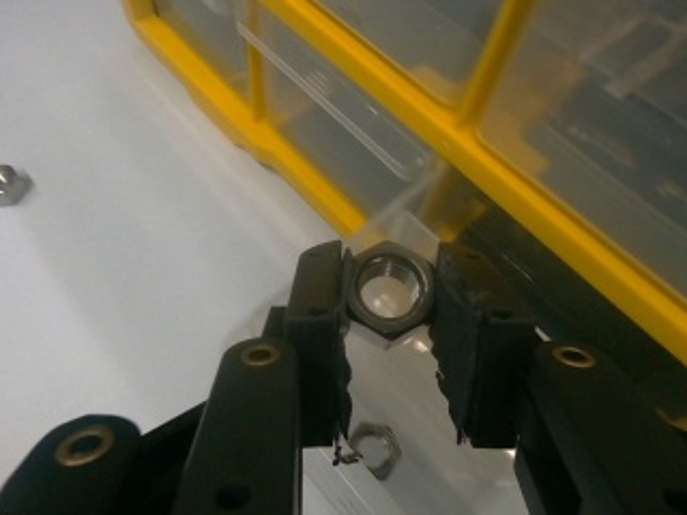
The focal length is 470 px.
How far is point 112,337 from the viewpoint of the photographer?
0.233 meters

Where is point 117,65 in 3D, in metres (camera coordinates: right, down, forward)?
(-0.157, -0.134, 0.322)

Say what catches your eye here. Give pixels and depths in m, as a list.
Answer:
- nut [389,288]: 0.093 m

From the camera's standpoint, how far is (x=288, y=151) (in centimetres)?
26.8

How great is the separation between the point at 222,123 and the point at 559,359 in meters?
0.267

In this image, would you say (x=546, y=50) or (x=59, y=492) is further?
(x=546, y=50)

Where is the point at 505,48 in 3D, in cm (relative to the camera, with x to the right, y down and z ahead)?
(4.5, -5.8, 12.9)

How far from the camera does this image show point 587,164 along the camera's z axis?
0.132 m

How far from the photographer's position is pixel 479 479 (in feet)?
0.711

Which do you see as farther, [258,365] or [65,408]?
[65,408]

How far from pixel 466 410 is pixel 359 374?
163 millimetres

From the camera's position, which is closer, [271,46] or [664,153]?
[664,153]

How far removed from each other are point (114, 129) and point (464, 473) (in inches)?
11.13

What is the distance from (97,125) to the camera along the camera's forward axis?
0.295 m

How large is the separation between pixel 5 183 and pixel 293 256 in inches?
6.47

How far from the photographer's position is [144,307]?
0.241 meters

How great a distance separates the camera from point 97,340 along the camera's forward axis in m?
0.231

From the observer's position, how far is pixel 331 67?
7.27 inches
